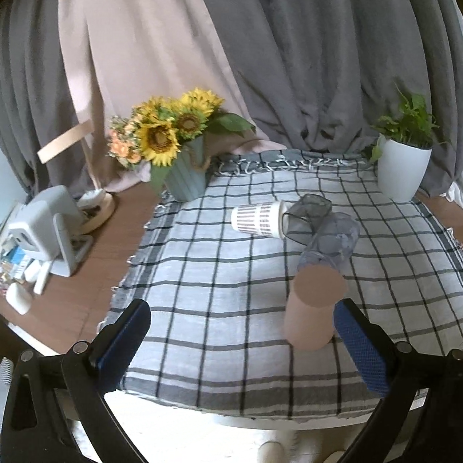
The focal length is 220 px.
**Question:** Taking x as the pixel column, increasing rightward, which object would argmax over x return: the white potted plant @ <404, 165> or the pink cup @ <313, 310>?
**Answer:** the white potted plant

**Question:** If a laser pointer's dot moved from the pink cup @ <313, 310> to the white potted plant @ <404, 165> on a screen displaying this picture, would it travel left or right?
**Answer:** right

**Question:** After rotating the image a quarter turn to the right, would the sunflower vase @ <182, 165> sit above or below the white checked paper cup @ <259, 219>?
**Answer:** above

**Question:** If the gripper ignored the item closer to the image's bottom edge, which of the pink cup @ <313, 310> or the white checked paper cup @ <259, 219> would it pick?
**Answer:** the white checked paper cup

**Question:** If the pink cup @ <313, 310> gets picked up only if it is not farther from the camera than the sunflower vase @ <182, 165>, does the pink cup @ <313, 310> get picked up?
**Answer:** yes

